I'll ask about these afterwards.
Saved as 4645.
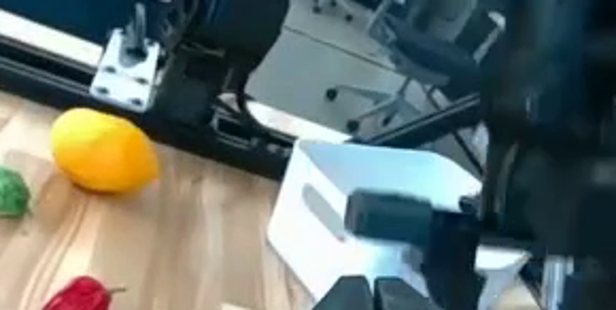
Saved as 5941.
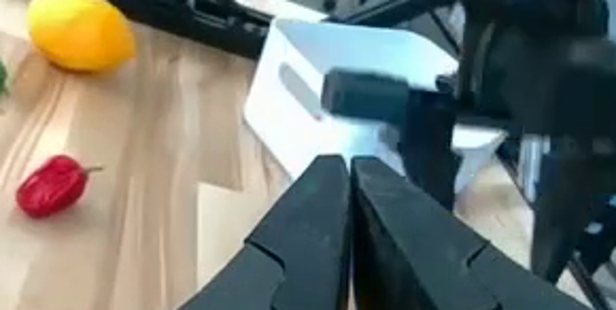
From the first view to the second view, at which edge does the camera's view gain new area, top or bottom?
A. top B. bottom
B

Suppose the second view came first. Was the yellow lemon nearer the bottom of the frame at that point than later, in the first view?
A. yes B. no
B

